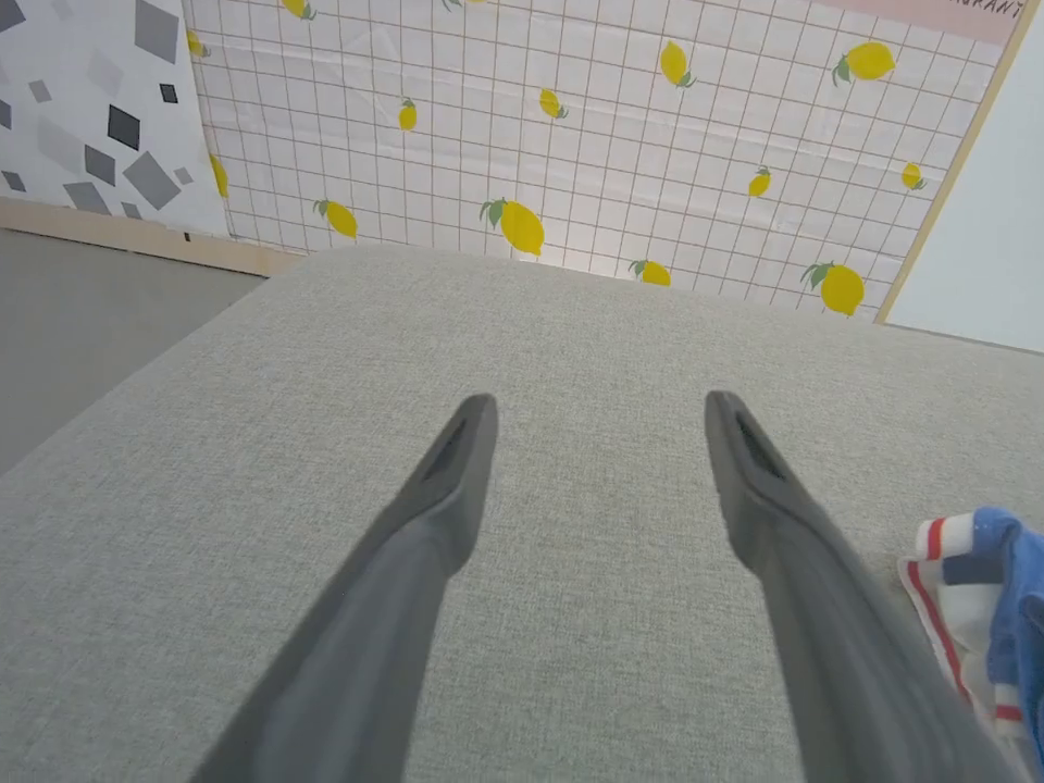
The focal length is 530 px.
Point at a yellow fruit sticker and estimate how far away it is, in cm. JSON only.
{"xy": [865, 63], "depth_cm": 75.8}
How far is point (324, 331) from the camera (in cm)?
33.2
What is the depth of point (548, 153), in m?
0.870
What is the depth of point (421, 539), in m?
0.075
